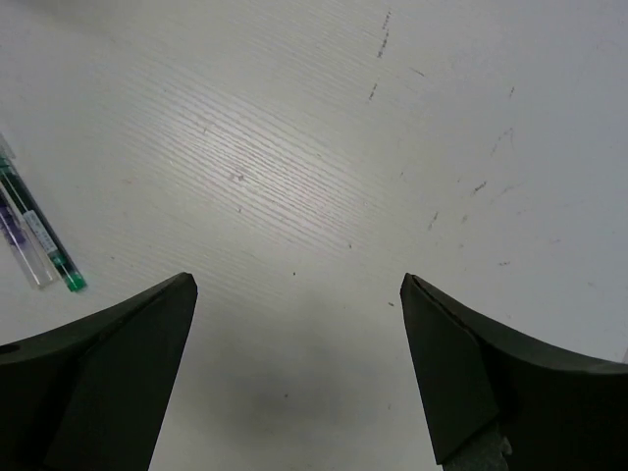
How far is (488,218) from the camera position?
28.7 centimetres

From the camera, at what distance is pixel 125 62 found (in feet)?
0.854

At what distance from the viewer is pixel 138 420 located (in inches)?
4.05

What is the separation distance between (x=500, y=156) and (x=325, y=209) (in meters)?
0.141

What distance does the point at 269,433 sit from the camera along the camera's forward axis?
10.50 inches

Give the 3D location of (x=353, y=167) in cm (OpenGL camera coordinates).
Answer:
(2.8, 5.3, -27.7)

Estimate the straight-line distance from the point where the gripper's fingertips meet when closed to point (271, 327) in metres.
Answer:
0.128

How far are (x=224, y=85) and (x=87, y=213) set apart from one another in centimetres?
12.7

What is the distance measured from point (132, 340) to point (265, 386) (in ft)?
0.603

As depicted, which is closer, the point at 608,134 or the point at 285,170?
the point at 285,170

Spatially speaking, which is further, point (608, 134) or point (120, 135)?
point (608, 134)

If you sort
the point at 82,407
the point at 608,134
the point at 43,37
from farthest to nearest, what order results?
the point at 608,134, the point at 43,37, the point at 82,407

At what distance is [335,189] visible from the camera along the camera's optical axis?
27.5 centimetres

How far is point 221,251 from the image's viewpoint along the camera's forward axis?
265 mm

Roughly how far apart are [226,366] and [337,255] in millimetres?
109

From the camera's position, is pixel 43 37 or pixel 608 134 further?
pixel 608 134

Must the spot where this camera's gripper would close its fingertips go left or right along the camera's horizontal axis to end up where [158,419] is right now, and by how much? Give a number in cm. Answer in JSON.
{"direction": "left", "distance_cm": 4.1}

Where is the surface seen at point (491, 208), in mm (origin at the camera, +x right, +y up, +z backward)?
(133, 25, -288)

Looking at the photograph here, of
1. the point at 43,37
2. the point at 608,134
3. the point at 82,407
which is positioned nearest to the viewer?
the point at 82,407

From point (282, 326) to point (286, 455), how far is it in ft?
0.299

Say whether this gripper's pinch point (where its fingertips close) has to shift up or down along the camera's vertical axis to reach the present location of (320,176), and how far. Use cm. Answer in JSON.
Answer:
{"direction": "up", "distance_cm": 6.3}

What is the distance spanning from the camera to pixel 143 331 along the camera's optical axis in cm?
10.5

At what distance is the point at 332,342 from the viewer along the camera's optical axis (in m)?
0.272

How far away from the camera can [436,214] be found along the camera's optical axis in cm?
28.3

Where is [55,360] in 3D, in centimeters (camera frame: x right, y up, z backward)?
(-4.8, -2.2, -7.0)

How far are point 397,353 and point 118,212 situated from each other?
8.61 inches

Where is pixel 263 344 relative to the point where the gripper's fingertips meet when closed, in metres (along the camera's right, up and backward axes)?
(-0.029, -0.055, -0.118)
